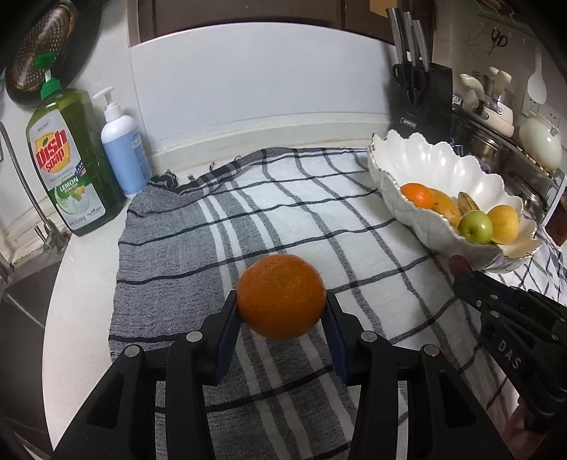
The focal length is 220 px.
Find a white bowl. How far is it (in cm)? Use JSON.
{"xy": [398, 160], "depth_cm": 29.6}
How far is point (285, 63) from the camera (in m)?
0.29
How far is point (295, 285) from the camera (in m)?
0.10
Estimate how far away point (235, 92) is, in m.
0.30
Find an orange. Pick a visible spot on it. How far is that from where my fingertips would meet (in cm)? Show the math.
Where the fingertips would meet: at (280, 297), depth ~ 13.1 cm
Orange: at (280, 294), depth ~ 9.4 cm
Forward = object depth - fingertip depth = 9.4 - 13.1 = -3.7 cm
Right of the fingertips ~ 0.0 cm
Down from the fingertips ~ -1.1 cm
Total distance = sqrt(forward**2 + right**2 + down**2) = sqrt((-3.7)**2 + 0.0**2 + (-1.1)**2) = 3.9 cm
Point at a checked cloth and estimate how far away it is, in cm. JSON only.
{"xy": [314, 205], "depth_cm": 26.3}
